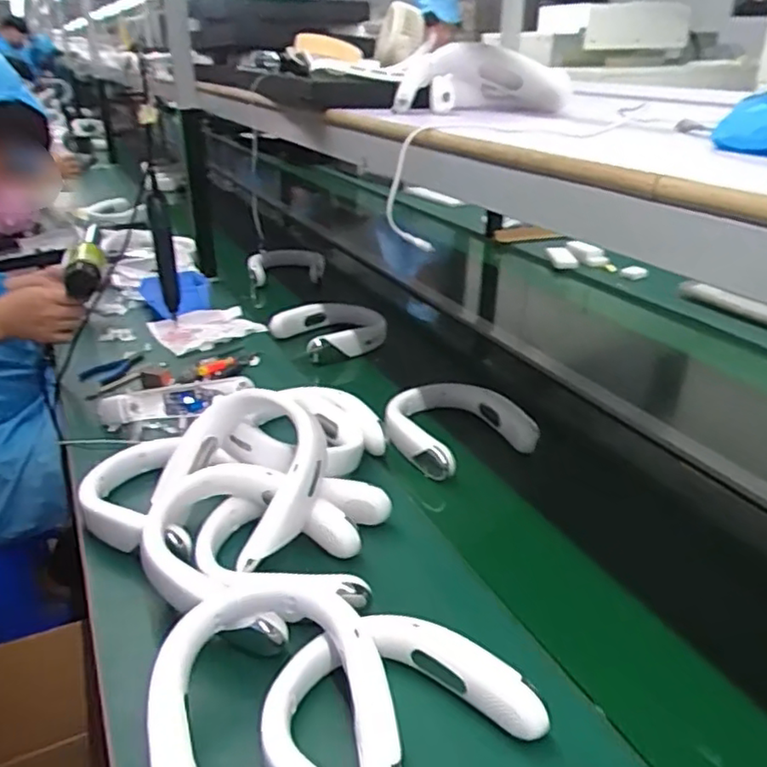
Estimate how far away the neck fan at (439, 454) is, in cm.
100.9
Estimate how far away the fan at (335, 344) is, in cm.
125.2
